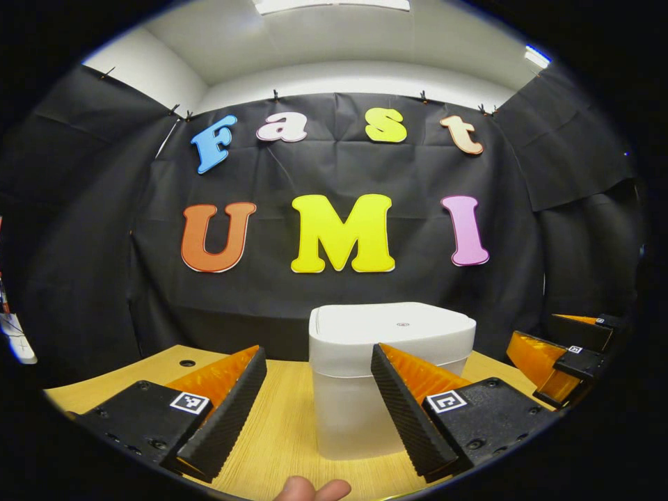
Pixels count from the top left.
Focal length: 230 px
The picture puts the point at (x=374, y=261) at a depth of 68.2 centimeters.
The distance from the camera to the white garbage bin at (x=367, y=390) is 17.9 centimeters.
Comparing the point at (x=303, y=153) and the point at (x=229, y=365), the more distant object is the point at (x=303, y=153).
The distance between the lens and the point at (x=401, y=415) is 7.2 centimeters.
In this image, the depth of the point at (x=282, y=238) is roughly 69.9 centimeters.
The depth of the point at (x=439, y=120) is 78.0 centimeters.
